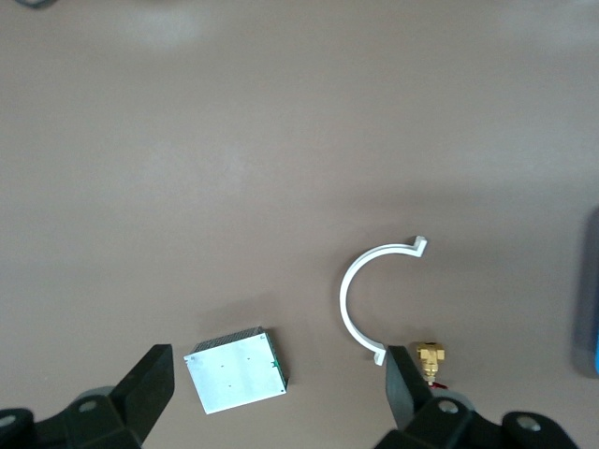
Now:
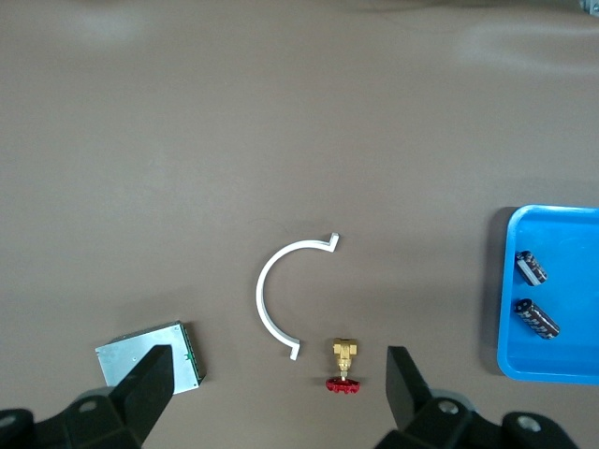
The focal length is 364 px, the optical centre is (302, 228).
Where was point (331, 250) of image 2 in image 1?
[418, 255]
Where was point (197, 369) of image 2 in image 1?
[283, 376]
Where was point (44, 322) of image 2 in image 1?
[129, 329]
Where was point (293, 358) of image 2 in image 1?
[377, 363]
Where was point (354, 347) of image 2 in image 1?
[441, 352]
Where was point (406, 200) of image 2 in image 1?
[497, 199]
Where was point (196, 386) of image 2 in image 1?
[283, 392]
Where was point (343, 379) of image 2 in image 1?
[430, 384]
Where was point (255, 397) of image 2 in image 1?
[338, 399]
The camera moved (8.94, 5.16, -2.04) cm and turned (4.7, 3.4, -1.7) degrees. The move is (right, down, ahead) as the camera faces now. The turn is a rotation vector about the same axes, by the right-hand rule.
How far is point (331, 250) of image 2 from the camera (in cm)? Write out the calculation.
Match in image 1: (418, 255)
Lens distortion: small
With the camera's turn undone = (418, 255) rotated by (-4.7, -3.4, 1.7) degrees = (394, 288)
Disparity in x = 394 - 331 = 63 px
Pixels from centre = 394 - 302 = 92 px
Depth = (focal length * move right - pixels from centre * move ahead) / disparity = (364 * 8.94 - 92 * (-2.04)) / 63 = (3254.16 - (-187.68)) / 63 = 3441.84 / 63 = 54.6 cm
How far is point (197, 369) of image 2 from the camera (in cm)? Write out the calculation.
Match in image 1: (283, 376)
Lens distortion: small
With the camera's turn undone = (283, 376) rotated by (-4.7, -3.4, 1.7) degrees = (255, 412)
Disparity in x = 255 - 197 = 58 px
Pixels from centre = 255 - 302 = -47 px
Depth = (focal length * move right - pixels from centre * move ahead) / disparity = (364 * 8.94 - (-47) * (-2.04)) / 58 = (3254.16 - 95.88) / 58 = 3158.28 / 58 = 54.5 cm
